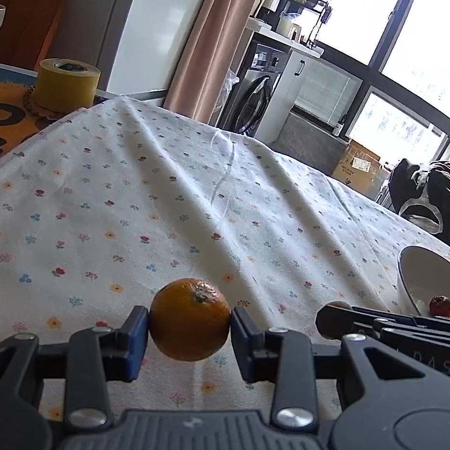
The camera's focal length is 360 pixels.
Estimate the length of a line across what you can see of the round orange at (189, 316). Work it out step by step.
True size: about 3.4 cm
Endpoints: (186, 360), (192, 278)
Apparent size = sqrt((192 - 186)^2 + (360 - 278)^2) = 82 px
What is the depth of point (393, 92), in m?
2.280
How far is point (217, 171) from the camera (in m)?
0.397
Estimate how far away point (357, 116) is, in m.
2.523
